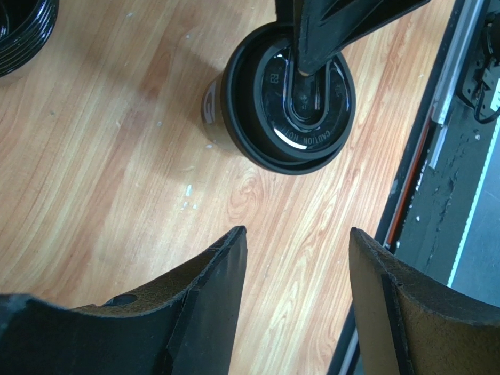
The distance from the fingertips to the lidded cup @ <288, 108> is 0.08 m.
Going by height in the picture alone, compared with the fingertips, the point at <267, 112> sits higher.
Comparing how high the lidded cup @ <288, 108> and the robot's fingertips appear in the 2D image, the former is higher.
